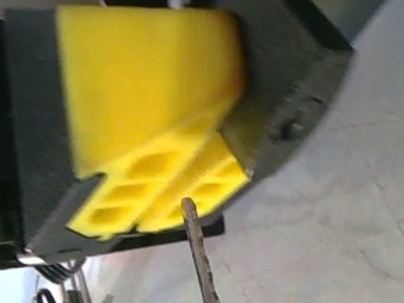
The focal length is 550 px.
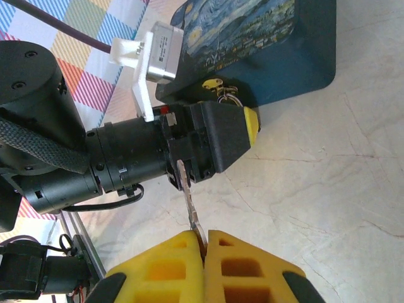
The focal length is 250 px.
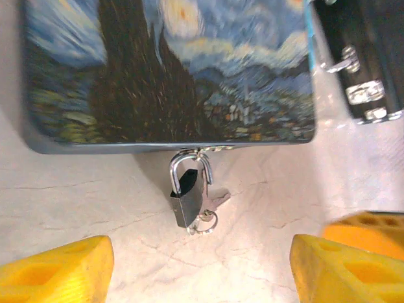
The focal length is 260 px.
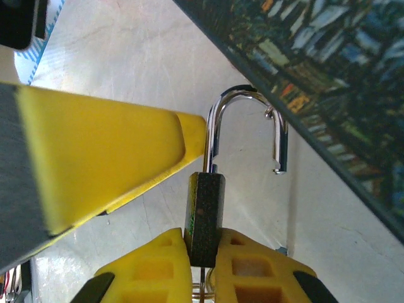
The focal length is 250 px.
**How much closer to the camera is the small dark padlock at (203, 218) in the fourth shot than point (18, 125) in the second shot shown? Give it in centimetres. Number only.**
4.5

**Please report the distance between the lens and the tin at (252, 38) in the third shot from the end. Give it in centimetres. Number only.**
18.7

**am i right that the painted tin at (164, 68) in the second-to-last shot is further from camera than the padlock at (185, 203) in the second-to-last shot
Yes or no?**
No

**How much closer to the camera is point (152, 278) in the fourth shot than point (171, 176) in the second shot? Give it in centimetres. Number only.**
13.4

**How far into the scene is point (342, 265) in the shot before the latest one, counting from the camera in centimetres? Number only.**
6.7

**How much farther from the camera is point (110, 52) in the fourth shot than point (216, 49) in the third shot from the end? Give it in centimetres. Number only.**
4.6

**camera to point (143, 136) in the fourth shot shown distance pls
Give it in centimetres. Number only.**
6.5

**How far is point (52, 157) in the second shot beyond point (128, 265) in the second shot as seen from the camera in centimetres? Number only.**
7.6

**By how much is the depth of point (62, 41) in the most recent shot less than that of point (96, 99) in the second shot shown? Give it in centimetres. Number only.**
33.8

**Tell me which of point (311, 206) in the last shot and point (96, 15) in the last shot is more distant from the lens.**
point (96, 15) in the last shot

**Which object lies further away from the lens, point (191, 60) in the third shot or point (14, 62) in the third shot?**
point (14, 62) in the third shot

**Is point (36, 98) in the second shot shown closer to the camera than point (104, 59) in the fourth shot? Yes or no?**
Yes

